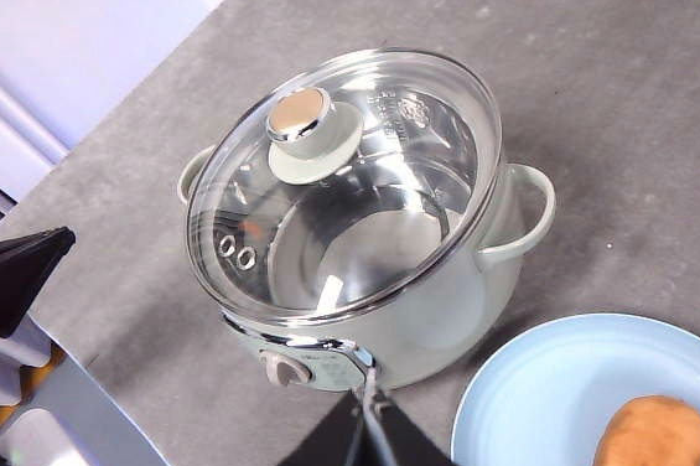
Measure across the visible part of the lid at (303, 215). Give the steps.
True size: about 23.2 cm
Opposite edges: (206, 289), (480, 83)
Apparent size = sqrt((480 - 206)^2 + (289 - 83)^2) = 343 px
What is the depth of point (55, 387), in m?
1.684
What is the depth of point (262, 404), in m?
0.483
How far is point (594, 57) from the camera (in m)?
0.557
